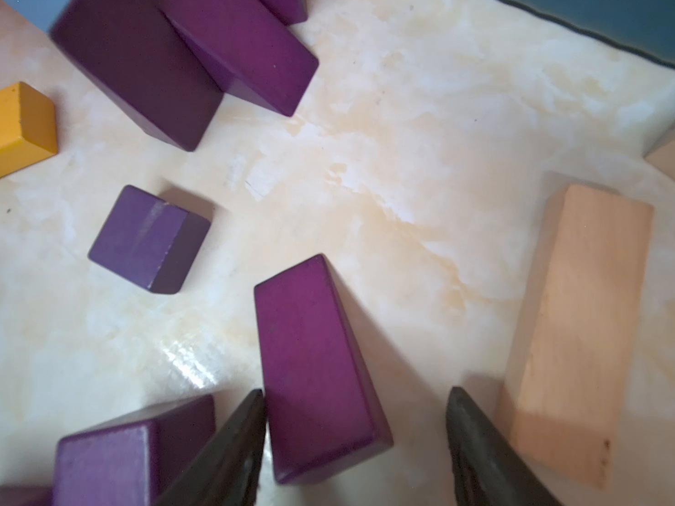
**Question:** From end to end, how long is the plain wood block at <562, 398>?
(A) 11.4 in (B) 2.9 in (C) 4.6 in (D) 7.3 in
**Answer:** (B)

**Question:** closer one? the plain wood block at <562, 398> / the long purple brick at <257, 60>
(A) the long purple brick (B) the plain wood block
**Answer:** (B)

